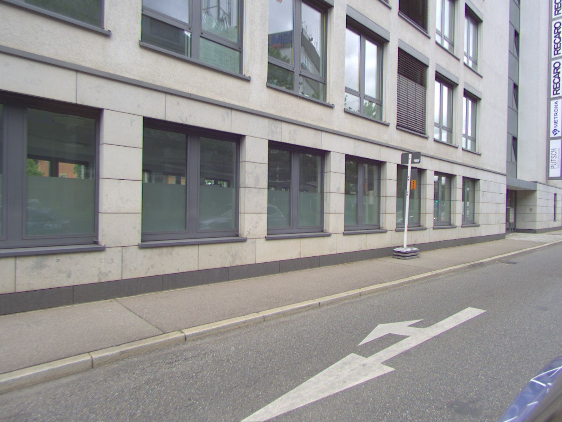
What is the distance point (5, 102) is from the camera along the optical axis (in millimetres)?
4290

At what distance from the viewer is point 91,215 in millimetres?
5171

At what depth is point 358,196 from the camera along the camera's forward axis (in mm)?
9879

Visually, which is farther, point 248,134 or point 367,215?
point 367,215

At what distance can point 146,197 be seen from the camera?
577 centimetres

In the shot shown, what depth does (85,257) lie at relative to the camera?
16.1 ft

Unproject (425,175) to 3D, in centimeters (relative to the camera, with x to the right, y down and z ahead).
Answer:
(507, -121, 1257)

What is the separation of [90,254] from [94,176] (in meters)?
1.15

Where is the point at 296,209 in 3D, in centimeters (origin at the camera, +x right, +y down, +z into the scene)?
(36, -3, 825)

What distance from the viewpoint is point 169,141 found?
869cm

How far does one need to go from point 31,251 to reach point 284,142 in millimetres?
5185

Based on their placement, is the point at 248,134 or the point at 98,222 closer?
the point at 98,222

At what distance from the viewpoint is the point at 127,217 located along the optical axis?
210 inches

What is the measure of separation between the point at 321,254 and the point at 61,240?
558cm

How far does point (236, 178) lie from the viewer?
7.08m

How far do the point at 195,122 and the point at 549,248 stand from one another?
51.1ft

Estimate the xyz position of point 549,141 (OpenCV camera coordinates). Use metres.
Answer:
(18.63, -4.69, 25.31)

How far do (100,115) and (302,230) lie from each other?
194 inches

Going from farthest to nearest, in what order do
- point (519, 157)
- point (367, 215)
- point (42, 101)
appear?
point (519, 157)
point (367, 215)
point (42, 101)

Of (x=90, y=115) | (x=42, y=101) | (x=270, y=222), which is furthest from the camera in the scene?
(x=270, y=222)

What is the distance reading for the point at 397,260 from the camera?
975 cm

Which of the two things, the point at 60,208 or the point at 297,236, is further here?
the point at 297,236

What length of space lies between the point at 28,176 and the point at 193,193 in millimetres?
2548
